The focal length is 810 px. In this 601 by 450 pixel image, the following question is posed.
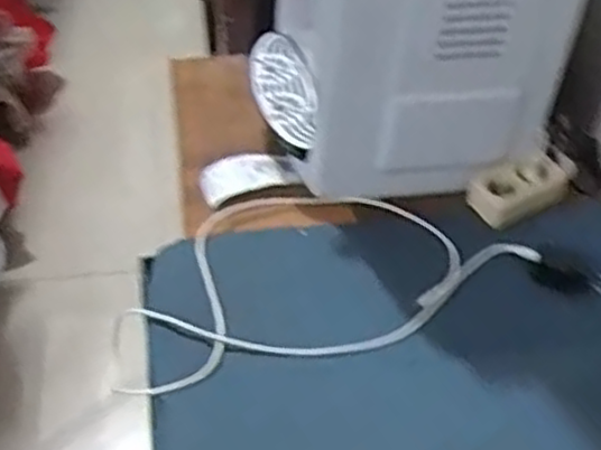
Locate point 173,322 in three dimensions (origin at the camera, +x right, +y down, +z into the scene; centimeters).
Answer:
(-13.5, 10.4, 85.5)

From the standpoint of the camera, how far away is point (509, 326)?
859 millimetres

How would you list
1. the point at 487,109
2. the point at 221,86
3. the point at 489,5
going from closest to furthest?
the point at 489,5 < the point at 487,109 < the point at 221,86

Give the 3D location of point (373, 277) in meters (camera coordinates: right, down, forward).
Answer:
(0.080, 0.057, 0.891)

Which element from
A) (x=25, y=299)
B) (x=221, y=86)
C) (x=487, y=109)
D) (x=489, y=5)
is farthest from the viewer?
(x=25, y=299)

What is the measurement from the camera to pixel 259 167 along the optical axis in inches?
40.34

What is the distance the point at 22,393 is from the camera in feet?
5.510

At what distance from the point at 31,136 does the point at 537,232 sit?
1858mm

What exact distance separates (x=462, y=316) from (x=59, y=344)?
1079mm

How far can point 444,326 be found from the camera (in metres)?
0.862

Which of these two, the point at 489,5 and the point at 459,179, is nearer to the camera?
the point at 489,5

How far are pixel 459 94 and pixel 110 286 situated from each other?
3.560 feet

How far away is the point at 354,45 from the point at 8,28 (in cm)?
152.5

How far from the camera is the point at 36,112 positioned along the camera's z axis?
8.045 ft

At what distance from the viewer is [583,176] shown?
106.1 centimetres

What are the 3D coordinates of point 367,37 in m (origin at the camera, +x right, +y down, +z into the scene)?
(0.071, -0.200, 0.865)

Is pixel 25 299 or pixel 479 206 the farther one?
pixel 25 299

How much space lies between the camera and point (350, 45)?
88.6cm

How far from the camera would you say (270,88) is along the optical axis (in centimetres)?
108.0

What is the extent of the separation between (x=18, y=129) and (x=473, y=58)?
1527mm

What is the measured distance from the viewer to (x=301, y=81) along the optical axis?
1083 mm

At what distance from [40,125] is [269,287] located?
179.6 centimetres

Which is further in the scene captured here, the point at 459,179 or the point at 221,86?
the point at 221,86
